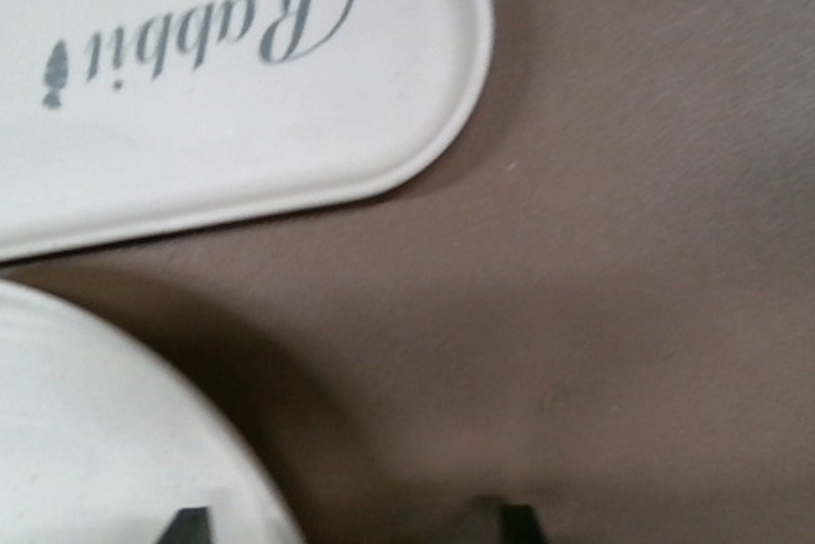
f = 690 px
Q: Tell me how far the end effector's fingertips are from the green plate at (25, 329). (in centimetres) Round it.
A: Not in frame.
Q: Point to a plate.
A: (22, 459)
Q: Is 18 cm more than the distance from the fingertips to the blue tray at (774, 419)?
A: Blue tray not visible.
